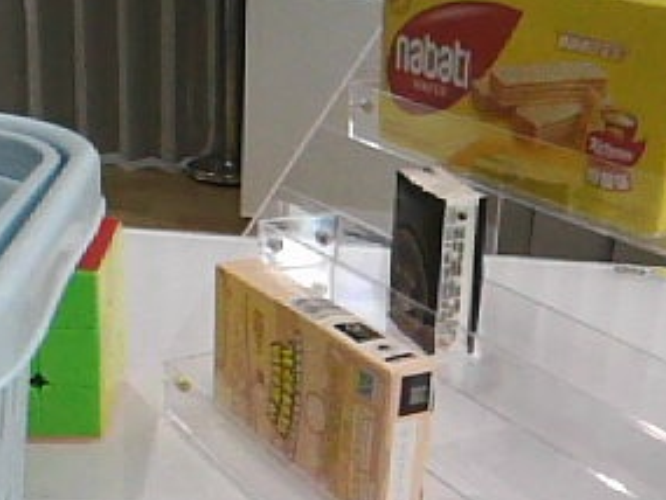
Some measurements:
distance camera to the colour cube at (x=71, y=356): 0.56 metres
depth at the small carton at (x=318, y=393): 0.51 metres
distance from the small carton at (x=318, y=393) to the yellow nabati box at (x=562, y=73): 0.17 metres
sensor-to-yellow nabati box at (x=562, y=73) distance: 0.49 metres
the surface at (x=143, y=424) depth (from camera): 0.60 metres
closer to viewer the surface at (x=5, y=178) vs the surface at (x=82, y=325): the surface at (x=5, y=178)
